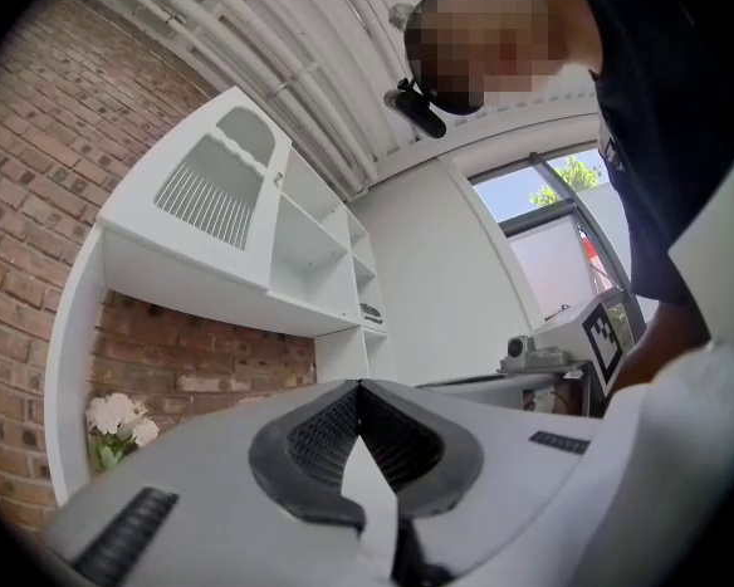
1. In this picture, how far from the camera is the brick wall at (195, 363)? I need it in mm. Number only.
403
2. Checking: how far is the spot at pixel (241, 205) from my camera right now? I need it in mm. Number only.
344
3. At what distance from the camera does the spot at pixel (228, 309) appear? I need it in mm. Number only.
397
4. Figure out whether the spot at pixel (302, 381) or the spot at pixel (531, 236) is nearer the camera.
spot at pixel (302, 381)
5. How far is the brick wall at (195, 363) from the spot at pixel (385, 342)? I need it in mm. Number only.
772
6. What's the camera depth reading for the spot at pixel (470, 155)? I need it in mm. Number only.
1438
